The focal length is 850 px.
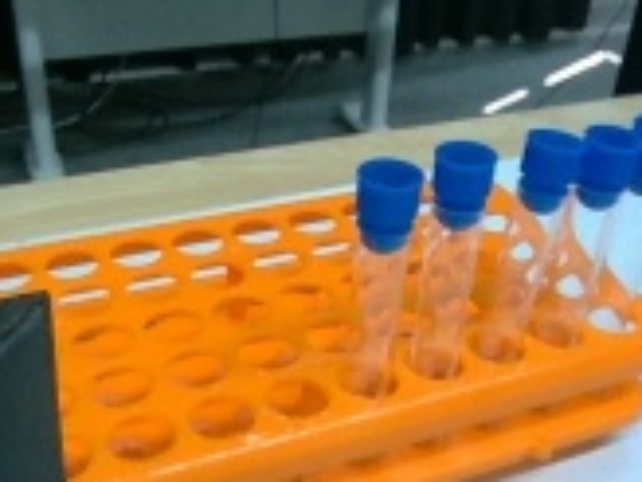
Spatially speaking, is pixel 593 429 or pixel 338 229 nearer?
pixel 593 429

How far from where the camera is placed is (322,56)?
2.444 meters

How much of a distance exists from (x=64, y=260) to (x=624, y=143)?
18.7cm

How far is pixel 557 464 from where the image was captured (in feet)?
0.948

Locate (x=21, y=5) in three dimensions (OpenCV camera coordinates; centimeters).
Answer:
(-54.8, -42.7, 158.3)

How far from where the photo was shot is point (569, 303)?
264 millimetres

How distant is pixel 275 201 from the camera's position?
483 mm

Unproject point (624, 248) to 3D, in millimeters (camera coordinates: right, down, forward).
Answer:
(92, 3, 260)

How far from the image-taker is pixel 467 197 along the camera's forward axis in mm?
221

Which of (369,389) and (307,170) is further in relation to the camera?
(307,170)

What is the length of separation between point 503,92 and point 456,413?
218.9 centimetres

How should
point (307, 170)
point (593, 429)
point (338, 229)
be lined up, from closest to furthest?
point (593, 429)
point (338, 229)
point (307, 170)

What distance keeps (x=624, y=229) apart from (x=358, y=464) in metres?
0.106

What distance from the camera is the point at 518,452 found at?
0.269 meters

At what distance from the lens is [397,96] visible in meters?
2.285

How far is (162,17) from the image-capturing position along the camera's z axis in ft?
5.711

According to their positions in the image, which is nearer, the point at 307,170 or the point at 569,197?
the point at 569,197

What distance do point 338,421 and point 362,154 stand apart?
32.6 centimetres

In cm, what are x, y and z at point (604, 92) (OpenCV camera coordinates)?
(78.2, -40.6, 240.1)

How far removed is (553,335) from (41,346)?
208 millimetres

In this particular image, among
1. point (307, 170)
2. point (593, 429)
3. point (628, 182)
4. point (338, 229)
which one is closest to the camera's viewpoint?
point (628, 182)

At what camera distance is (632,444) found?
0.299 metres

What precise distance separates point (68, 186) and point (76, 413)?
0.908 ft
